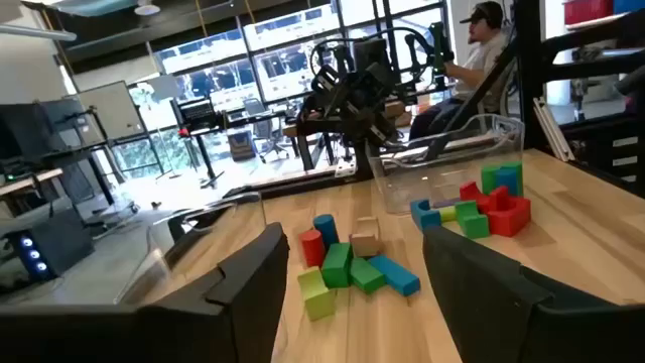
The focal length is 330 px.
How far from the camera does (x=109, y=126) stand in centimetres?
405.8

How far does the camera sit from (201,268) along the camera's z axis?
0.55 m

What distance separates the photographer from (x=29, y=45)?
160.32 inches

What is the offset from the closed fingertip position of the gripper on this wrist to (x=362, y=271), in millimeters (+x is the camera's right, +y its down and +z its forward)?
(36, 89, 298)

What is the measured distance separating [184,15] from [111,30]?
1.00 m

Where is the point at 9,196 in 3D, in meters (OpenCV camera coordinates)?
(-3.102, 0.107, 3.173)

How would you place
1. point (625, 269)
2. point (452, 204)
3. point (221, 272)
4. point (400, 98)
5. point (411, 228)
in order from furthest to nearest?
point (400, 98) > point (452, 204) > point (411, 228) > point (625, 269) > point (221, 272)

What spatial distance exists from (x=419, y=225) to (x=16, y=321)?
19.16 inches

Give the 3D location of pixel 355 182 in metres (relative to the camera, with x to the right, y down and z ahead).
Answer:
(0.070, -0.008, 0.773)

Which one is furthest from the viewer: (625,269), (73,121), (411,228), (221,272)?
(73,121)

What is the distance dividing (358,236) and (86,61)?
209.41 inches

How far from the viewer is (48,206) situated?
3.27m

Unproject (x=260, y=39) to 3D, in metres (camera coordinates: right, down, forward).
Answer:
(-0.836, -1.864, 4.173)

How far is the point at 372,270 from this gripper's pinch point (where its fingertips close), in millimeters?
311

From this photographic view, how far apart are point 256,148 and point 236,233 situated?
3687 mm

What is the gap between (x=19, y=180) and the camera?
2.92 meters

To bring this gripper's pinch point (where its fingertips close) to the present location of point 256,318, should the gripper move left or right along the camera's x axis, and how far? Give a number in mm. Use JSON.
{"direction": "left", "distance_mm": 25}

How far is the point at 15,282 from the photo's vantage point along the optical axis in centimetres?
286.4

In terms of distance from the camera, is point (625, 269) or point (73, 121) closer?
point (625, 269)

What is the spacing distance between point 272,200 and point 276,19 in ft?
13.05

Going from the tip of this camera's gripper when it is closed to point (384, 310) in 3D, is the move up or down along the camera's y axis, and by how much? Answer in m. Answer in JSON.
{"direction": "down", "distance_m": 0.118}

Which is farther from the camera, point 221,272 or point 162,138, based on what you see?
point 162,138

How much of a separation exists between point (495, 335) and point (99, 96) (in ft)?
16.32

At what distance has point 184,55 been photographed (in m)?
4.26

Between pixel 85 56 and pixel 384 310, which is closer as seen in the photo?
pixel 384 310

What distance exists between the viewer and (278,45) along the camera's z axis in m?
4.18

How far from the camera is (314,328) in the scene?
0.36 metres
